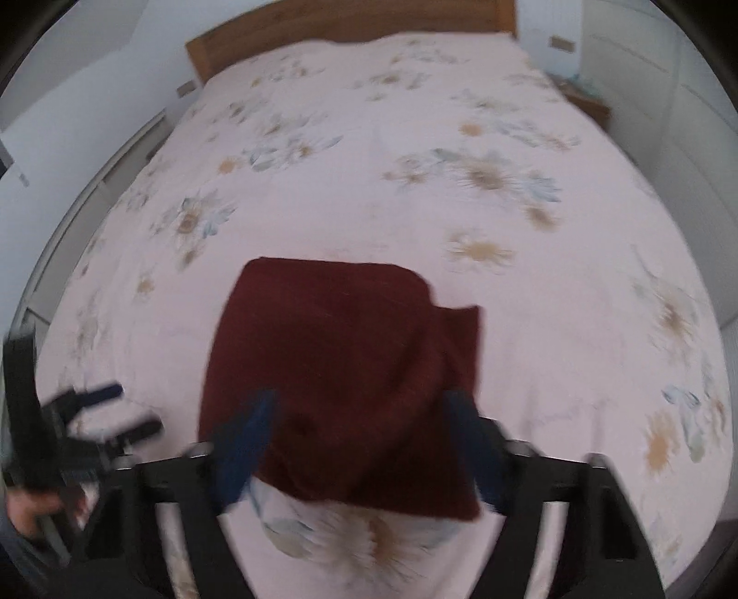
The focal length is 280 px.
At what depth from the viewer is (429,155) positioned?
438 mm

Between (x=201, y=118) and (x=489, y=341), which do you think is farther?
(x=201, y=118)

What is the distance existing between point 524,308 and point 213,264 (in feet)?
1.430

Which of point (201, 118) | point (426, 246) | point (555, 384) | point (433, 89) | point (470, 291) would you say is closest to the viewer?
point (555, 384)

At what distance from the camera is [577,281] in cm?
27.9

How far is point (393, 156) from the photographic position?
0.451 meters

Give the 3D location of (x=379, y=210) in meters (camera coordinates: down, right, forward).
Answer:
(-0.148, 0.023, 0.386)

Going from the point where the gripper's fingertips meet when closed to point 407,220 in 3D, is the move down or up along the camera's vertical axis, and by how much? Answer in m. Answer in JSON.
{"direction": "up", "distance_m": 0.164}

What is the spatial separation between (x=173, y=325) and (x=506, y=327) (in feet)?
1.458

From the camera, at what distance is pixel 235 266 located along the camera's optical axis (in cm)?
38.5

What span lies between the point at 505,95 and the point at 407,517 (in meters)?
0.985

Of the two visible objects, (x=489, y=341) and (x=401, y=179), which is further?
(x=401, y=179)

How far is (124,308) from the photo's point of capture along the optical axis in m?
0.402

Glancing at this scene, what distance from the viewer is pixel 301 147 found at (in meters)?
0.534

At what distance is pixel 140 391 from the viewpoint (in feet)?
1.038

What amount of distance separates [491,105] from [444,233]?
1.758 feet

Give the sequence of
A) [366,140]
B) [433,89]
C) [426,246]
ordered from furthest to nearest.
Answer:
[433,89] → [366,140] → [426,246]

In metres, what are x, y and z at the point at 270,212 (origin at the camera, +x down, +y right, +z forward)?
(-0.167, -0.151, 0.430)

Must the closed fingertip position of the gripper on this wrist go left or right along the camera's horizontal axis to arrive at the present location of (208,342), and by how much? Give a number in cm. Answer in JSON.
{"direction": "left", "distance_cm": 20.6}

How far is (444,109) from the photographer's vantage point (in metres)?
0.539

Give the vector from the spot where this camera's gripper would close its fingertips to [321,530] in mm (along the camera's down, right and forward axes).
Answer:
(175, -42, 88)

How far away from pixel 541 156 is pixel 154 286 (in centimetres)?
76.2

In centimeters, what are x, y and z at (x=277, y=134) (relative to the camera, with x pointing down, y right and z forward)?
(-46.7, -22.2, 60.6)

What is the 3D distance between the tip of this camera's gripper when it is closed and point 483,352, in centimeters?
18.5

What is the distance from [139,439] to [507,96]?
40.54 inches

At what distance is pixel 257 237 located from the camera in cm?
40.5
